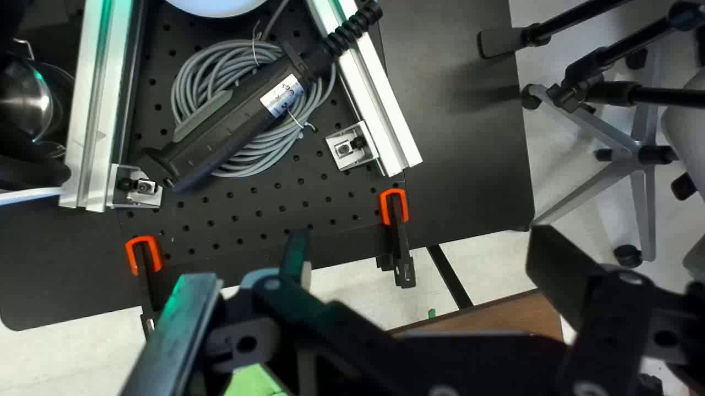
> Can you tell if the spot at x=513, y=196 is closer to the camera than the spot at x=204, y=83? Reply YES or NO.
NO.
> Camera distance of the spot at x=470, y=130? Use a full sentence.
The depth of the spot at x=470, y=130 is 49.5 cm.
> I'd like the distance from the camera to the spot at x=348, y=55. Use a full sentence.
The range from the camera to the spot at x=348, y=55 is 41.3 cm.
